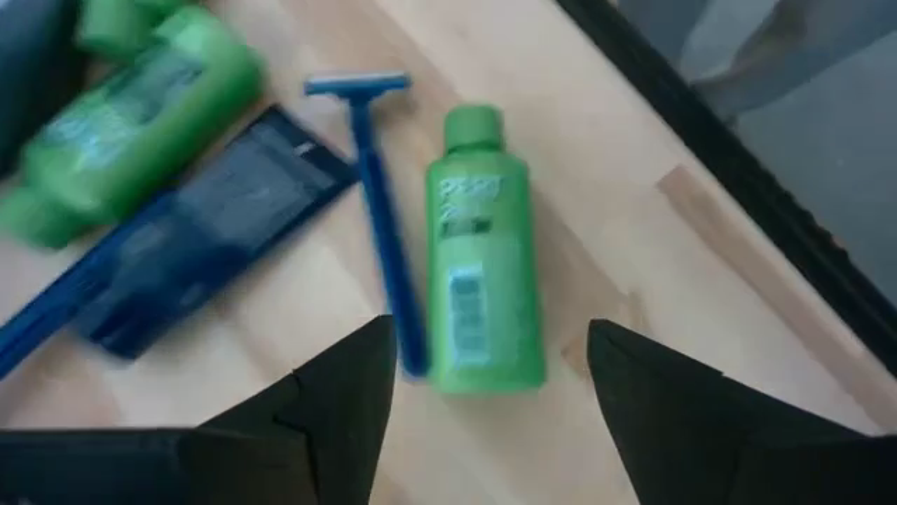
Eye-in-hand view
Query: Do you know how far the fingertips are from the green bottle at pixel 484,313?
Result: around 1.1 inches
